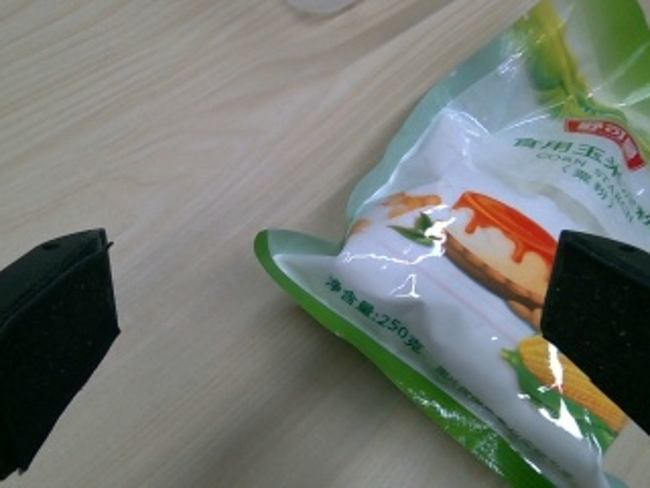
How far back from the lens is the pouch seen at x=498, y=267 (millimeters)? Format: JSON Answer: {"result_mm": 143}
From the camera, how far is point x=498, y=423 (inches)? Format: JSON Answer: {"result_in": 5.4}
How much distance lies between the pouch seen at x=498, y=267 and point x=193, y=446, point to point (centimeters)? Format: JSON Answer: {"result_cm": 11.9}
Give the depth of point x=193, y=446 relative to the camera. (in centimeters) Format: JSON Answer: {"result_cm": 15.0}
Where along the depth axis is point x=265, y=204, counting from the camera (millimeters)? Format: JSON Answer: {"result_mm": 192}
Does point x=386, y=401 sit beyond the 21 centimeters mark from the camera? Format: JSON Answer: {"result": false}
